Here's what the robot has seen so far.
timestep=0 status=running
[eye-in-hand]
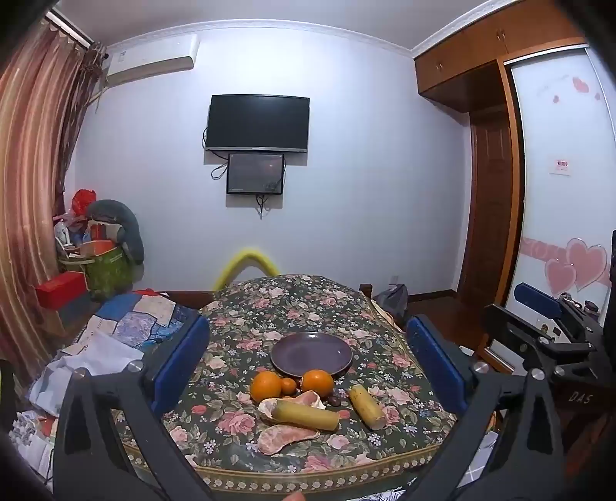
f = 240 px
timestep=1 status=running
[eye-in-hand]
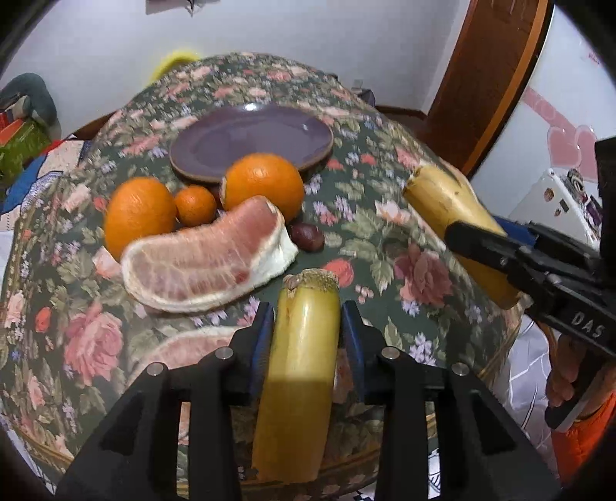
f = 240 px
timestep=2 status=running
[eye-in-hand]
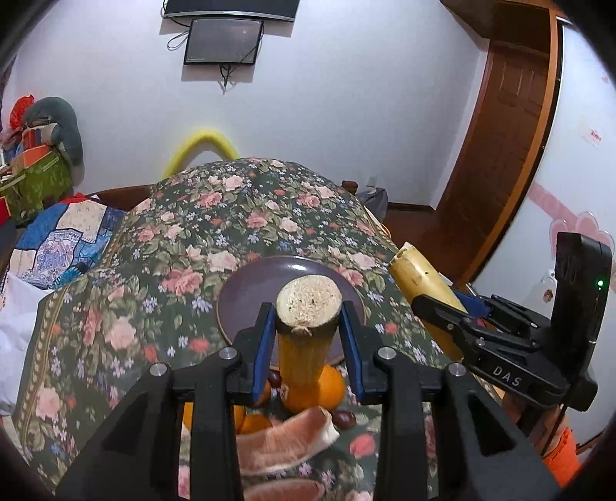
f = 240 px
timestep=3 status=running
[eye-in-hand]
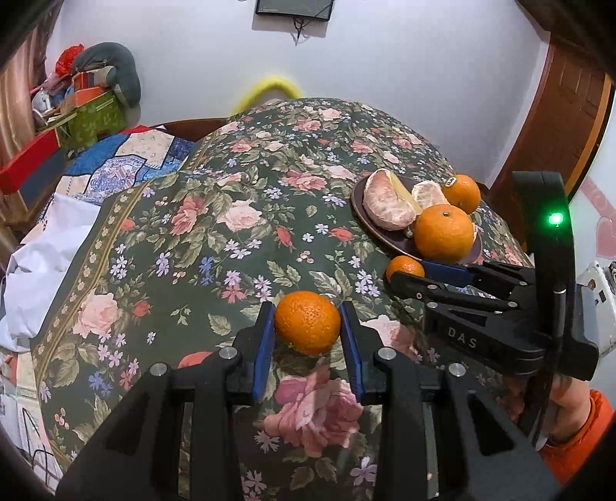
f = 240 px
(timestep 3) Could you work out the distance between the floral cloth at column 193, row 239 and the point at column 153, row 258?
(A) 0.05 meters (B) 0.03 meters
A
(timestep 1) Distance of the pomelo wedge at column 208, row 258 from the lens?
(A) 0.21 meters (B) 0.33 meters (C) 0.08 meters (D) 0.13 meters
D
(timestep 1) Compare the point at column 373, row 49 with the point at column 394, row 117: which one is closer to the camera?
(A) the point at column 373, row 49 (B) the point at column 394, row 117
A
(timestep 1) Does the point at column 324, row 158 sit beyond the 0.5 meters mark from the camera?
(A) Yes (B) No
B
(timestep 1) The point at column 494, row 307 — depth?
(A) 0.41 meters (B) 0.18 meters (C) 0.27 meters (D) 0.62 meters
B
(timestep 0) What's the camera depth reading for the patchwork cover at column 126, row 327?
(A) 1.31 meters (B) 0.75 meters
B
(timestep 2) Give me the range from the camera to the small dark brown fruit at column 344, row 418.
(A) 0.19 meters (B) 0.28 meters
A
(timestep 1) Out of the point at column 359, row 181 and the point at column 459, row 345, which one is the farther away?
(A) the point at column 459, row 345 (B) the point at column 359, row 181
B
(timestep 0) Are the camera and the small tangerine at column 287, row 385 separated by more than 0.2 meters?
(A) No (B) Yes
B
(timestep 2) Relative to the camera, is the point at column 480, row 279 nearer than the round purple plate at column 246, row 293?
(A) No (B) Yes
A
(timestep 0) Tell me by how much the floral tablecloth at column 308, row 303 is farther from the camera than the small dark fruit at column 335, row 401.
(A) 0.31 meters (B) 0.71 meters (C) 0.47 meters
C
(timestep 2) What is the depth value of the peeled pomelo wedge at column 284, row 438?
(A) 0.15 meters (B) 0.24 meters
A
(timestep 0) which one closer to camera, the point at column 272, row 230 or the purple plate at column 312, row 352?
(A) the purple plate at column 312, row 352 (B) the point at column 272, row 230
A
